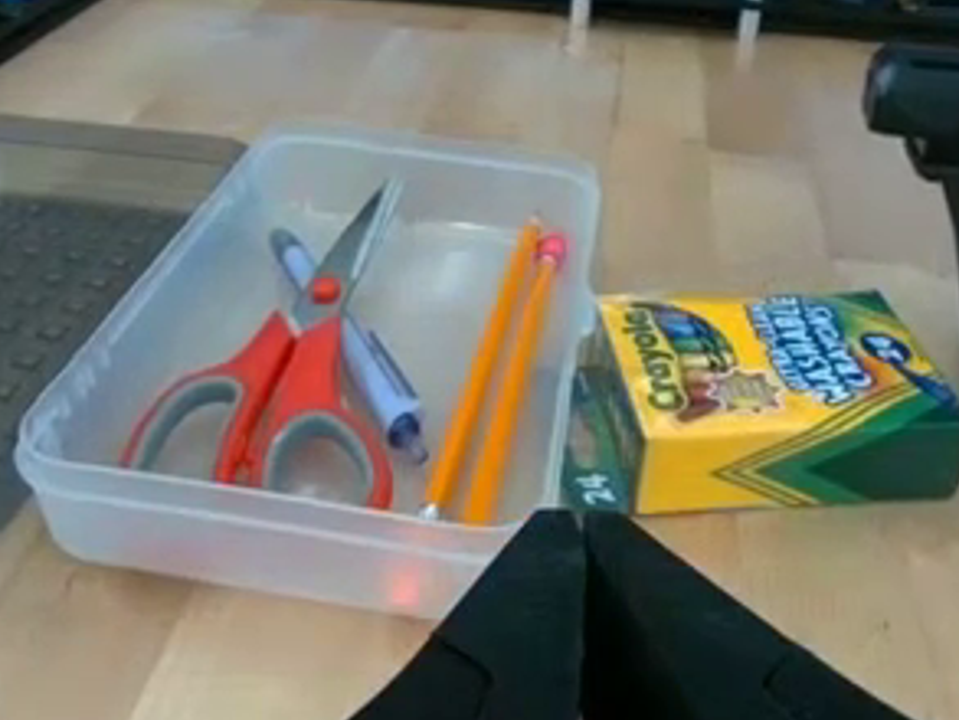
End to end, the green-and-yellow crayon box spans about 11 cm.
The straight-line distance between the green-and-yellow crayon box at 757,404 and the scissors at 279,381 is 14 cm.
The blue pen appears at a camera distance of 32 cm.
